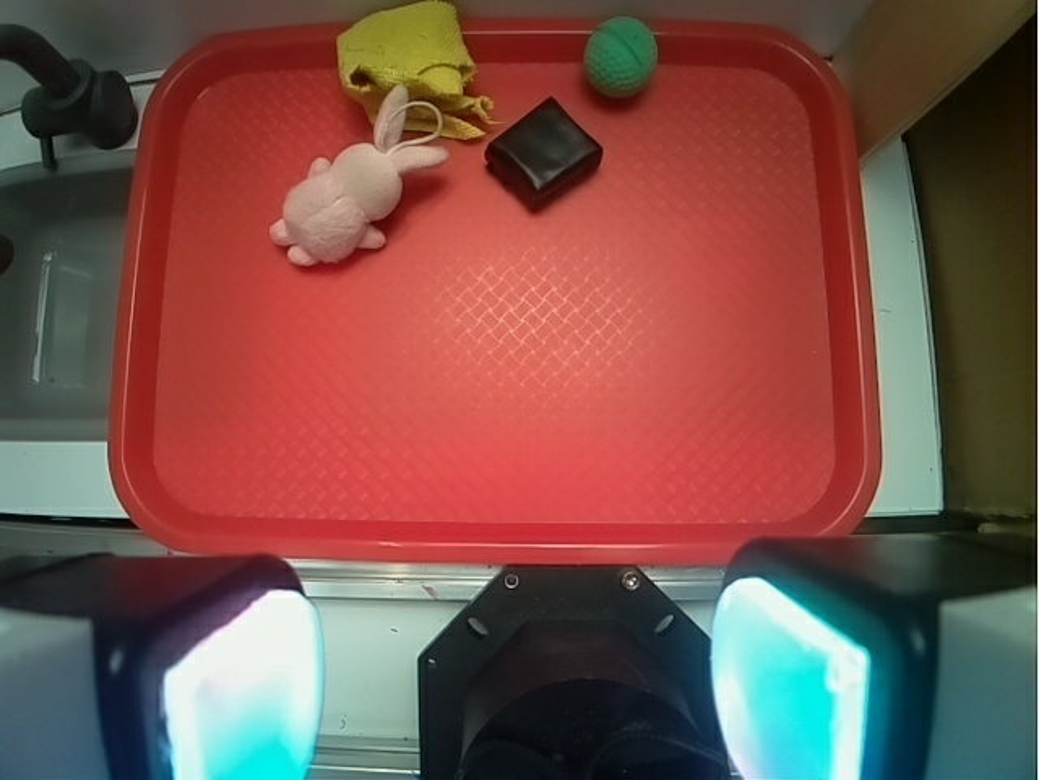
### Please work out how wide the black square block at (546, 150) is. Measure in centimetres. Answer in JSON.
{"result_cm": 5.0}

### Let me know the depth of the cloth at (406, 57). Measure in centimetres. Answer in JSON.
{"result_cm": 28.0}

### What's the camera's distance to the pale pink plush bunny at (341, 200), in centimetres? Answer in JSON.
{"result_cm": 27.0}

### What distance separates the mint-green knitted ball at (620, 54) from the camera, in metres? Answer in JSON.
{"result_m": 0.278}

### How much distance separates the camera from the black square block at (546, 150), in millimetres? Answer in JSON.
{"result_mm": 284}

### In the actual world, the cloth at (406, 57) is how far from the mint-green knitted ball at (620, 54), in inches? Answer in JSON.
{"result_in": 4.5}

